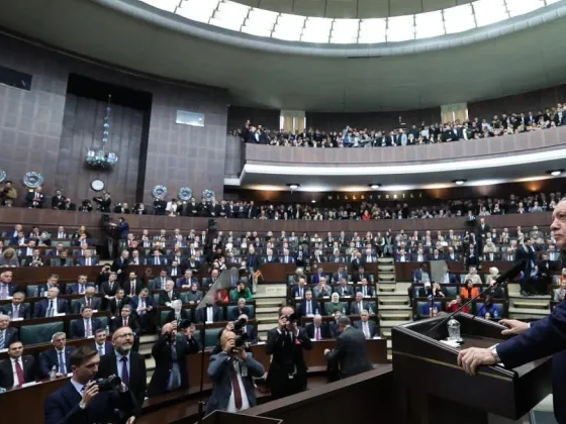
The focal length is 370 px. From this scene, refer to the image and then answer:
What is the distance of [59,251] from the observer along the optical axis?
362 inches

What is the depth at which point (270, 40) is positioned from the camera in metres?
13.7

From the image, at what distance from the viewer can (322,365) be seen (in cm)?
534

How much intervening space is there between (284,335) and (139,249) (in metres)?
7.64

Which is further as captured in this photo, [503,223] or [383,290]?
[503,223]

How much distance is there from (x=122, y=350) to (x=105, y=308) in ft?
12.3

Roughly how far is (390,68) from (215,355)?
14.4 meters

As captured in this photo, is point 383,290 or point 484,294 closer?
point 484,294

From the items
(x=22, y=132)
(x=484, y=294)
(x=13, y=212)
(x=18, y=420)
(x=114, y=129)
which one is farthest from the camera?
(x=114, y=129)

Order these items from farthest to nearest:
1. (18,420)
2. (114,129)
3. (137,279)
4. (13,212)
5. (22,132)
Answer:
(114,129), (22,132), (13,212), (137,279), (18,420)

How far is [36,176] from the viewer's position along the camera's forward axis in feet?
44.1

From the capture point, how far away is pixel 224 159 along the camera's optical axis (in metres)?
16.9

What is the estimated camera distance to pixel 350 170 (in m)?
15.5

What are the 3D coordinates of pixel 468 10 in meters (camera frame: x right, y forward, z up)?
(6.61, 12.63, 7.18)

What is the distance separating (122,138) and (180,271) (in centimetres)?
957

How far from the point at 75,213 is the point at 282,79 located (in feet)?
30.4

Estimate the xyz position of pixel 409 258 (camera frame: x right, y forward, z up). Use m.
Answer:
(3.72, 10.55, -1.37)

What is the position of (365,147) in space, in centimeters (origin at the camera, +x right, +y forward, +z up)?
(355, 1563, 274)

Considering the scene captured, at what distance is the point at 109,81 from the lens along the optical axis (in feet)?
50.7

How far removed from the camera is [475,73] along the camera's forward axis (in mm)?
14452

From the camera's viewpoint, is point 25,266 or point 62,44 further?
point 62,44

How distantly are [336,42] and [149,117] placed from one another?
8.43 meters

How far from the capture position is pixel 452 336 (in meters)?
1.76
